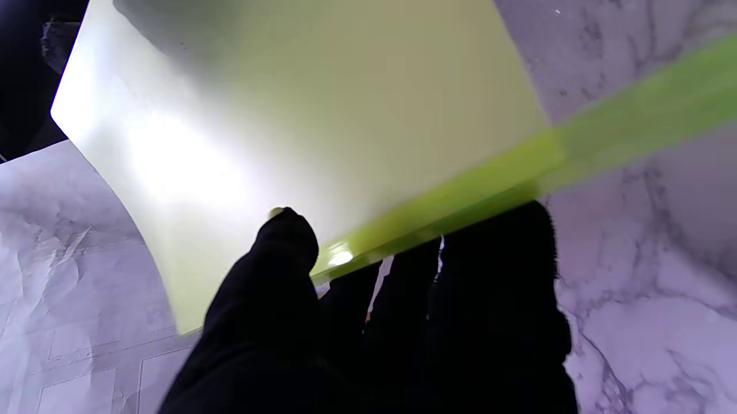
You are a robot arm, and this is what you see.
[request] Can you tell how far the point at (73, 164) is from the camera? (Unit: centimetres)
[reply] 80.0 centimetres.
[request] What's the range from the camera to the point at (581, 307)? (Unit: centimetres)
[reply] 23.3 centimetres.
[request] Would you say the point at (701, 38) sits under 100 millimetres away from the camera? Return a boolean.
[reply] False
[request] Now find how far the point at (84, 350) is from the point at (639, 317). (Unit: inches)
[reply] 31.3 inches.
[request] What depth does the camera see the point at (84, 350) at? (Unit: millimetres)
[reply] 567 millimetres.
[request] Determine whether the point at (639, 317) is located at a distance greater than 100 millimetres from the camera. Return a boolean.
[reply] True
